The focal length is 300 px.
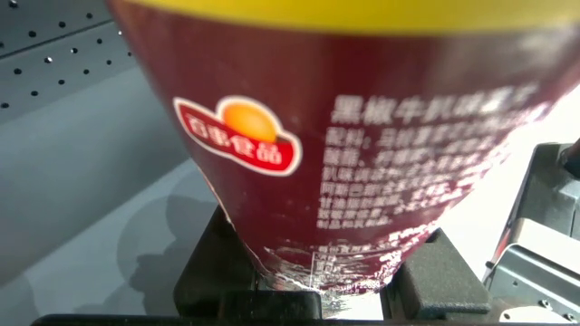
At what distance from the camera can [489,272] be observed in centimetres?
35.8

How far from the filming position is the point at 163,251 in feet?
0.684

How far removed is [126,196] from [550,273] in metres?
0.444

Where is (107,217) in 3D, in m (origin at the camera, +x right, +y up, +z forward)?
(-0.135, -0.038, 0.217)

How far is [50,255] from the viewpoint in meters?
0.196

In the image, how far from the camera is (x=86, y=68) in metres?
0.301

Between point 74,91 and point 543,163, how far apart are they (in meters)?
0.614

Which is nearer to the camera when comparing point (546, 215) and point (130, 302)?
point (130, 302)

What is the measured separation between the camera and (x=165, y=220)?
0.731 feet

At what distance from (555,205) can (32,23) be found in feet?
1.990

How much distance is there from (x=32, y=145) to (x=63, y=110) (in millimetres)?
47

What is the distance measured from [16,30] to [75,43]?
1.69 inches

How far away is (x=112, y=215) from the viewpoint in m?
0.219

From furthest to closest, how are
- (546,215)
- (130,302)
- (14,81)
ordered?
(546,215), (14,81), (130,302)

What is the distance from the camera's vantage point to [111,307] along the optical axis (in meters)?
0.183

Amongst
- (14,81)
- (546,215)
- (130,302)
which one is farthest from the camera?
(546,215)

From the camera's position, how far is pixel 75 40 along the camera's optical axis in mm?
279

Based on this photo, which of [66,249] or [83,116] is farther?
[83,116]

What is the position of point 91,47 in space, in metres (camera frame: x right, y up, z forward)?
(-0.199, 0.120, 0.294)

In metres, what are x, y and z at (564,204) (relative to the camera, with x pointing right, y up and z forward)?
(0.357, -0.049, 0.382)

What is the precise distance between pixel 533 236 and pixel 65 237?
0.472m

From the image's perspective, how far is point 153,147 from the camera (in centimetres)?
26.6

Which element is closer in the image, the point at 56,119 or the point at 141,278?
the point at 141,278
